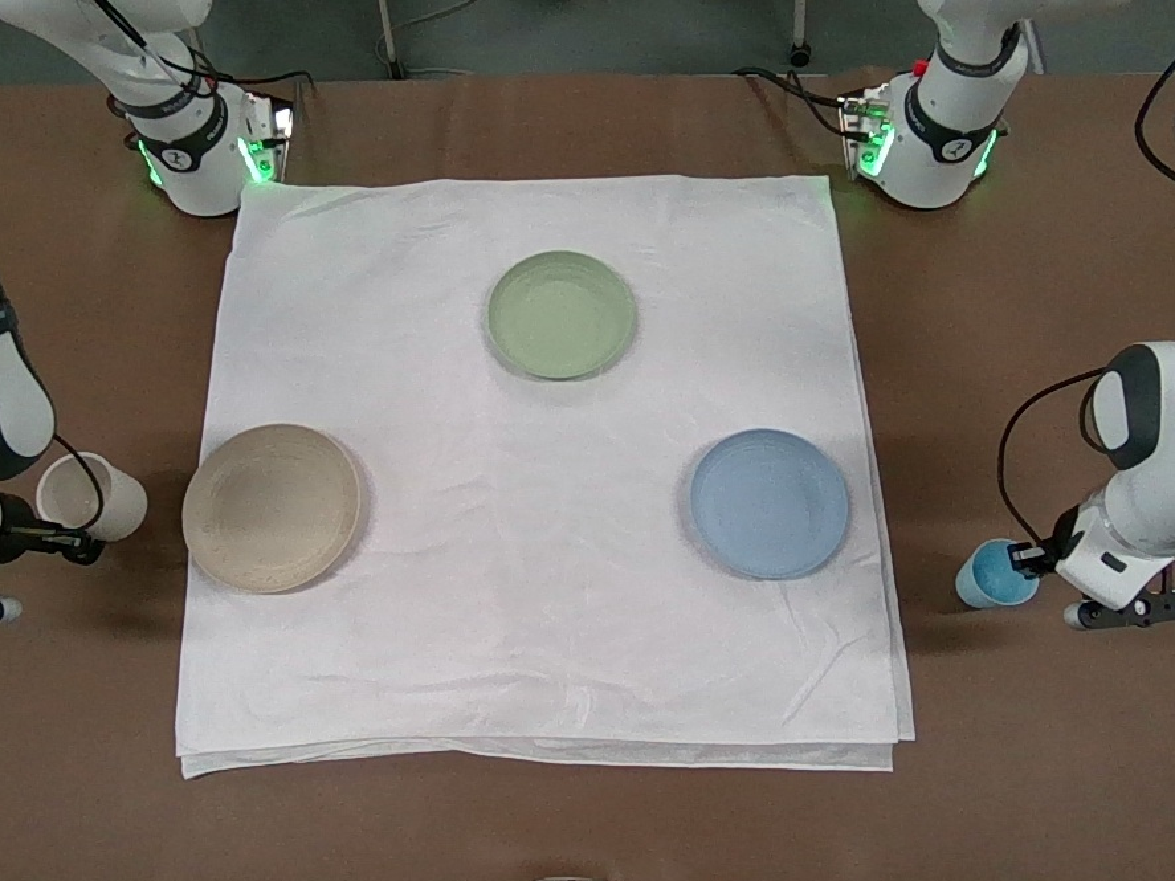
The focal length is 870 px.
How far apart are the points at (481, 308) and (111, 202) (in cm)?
59.4
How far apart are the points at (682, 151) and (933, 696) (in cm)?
83.7
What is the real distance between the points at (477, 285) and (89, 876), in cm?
86.3
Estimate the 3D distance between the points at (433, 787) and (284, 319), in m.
0.657
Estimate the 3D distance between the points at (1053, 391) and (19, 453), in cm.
120.1
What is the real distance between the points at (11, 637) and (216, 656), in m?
0.265
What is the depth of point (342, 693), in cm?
103.6
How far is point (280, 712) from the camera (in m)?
1.028
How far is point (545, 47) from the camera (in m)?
2.453
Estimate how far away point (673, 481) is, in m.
1.131
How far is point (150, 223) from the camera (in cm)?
129.2
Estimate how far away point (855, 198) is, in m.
1.285
